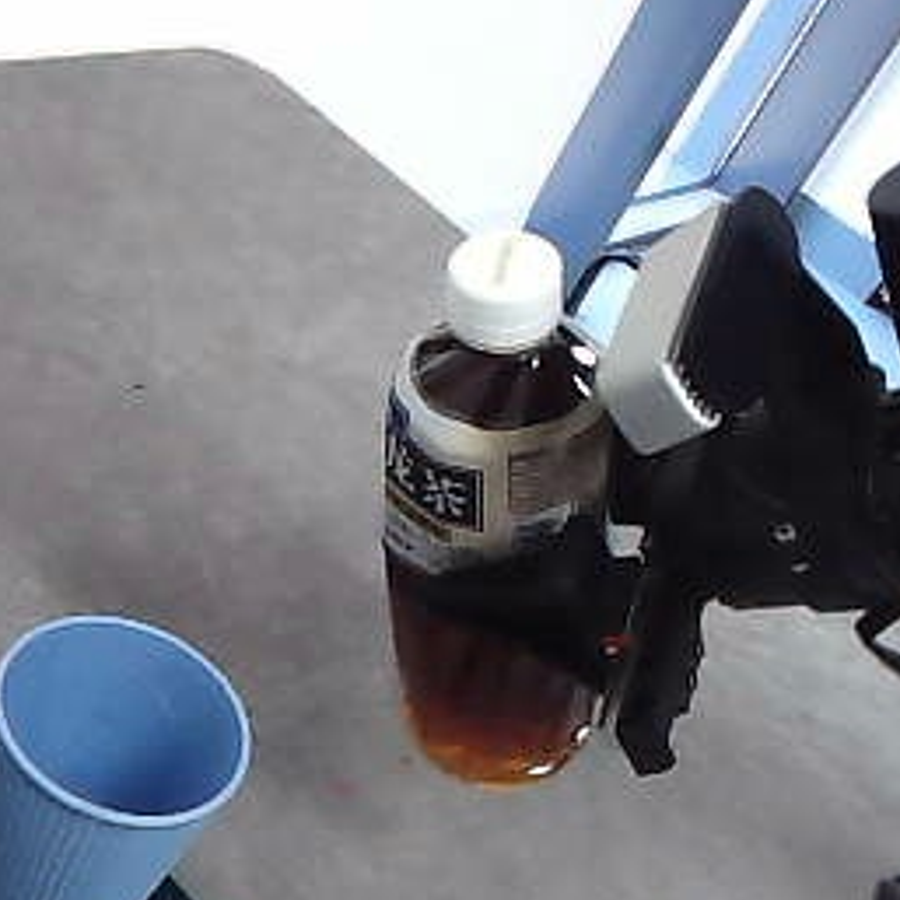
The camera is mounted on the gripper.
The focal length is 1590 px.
The bottle at [495, 428] has a width of sixty-nine millimetres.
Of the cap at [506, 271] and the blue cup at [113, 751], the one farther from the camera is the blue cup.
The cap at [506, 271] measures thirty-three millimetres across.
